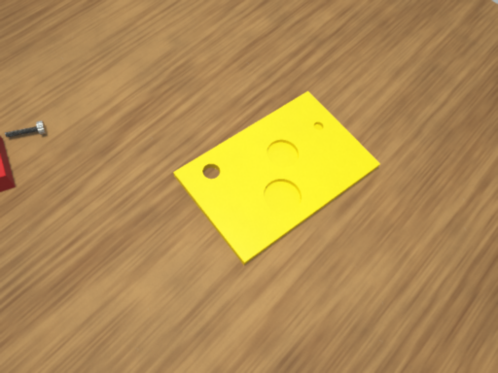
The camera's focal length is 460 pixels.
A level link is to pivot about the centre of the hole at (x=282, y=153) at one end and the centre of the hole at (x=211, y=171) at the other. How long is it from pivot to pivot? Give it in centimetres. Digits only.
8.0
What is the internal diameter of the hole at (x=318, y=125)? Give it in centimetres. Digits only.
1.1
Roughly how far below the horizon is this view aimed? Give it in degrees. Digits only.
63
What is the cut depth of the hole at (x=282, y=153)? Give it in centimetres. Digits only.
0.6
